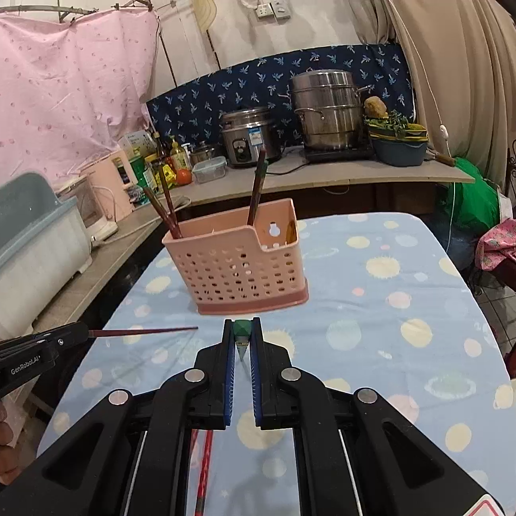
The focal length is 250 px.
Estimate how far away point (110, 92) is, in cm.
85.8
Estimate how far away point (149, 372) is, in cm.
33.0
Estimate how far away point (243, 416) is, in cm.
24.6
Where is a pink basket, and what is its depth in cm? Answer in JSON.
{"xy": [236, 267], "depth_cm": 33.5}
